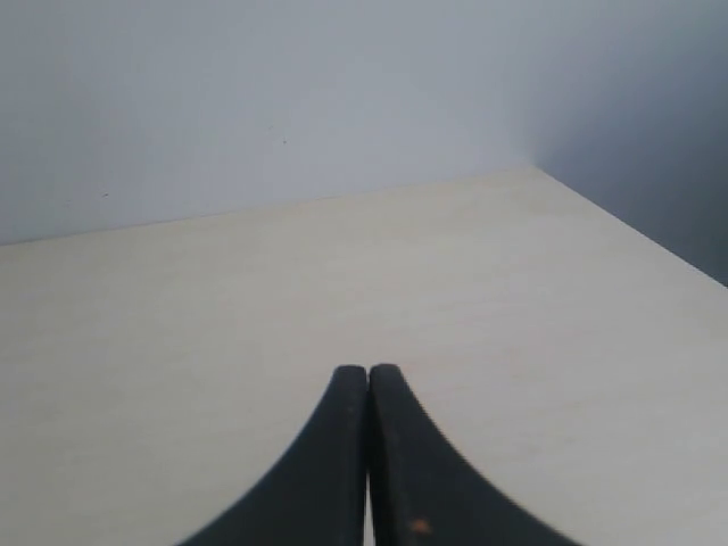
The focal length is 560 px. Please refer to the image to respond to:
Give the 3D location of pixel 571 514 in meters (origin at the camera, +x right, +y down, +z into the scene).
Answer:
(0.114, 0.143, 0.307)

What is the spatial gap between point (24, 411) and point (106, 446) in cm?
7.9

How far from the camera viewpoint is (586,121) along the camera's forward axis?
0.725m

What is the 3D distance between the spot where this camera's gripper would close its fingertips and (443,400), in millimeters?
277

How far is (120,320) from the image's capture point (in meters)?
0.485

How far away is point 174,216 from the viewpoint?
0.653m

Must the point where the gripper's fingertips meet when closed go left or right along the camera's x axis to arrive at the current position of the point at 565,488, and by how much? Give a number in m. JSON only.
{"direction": "right", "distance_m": 0.114}

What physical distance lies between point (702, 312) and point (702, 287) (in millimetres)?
40

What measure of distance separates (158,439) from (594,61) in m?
0.626

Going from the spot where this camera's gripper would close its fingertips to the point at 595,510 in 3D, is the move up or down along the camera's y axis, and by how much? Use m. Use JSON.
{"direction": "down", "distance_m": 0.108}

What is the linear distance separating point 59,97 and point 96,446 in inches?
14.13

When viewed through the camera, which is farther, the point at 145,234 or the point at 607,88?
the point at 607,88

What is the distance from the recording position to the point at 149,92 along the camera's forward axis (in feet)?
1.883

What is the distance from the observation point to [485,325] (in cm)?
45.3

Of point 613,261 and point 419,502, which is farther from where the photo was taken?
point 613,261

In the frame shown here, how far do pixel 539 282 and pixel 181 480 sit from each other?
332mm

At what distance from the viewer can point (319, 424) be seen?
0.090 metres

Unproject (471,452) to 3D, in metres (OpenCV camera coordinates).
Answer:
(0.067, 0.123, 0.345)

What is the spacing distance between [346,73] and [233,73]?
0.120 metres

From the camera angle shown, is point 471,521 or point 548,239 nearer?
point 471,521

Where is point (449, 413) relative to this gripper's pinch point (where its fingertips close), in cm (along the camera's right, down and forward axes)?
(5.7, 7.4, 25.3)

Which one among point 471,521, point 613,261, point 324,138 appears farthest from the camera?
point 324,138

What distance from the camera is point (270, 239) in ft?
1.979

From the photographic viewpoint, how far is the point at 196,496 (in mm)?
328

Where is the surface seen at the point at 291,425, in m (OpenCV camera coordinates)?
(-0.046, 0.115, 0.371)

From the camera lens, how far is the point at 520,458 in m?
0.339

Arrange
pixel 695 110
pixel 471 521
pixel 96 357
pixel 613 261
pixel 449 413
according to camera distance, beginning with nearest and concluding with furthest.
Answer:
pixel 471 521 → pixel 449 413 → pixel 96 357 → pixel 613 261 → pixel 695 110
